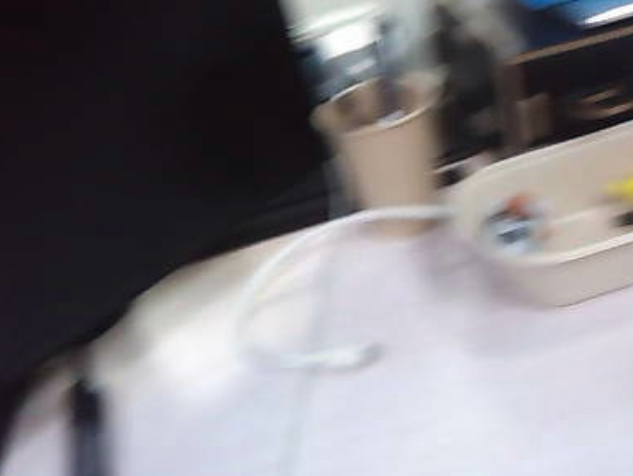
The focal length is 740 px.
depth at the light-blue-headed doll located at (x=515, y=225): 16.5 inches
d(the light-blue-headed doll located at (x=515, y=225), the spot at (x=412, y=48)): 11.8 inches
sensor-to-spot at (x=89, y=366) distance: 19.1 inches
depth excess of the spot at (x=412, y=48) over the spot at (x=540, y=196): 7.7 inches
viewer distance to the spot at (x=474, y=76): 20.1 inches
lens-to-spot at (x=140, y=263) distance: 17.8 inches
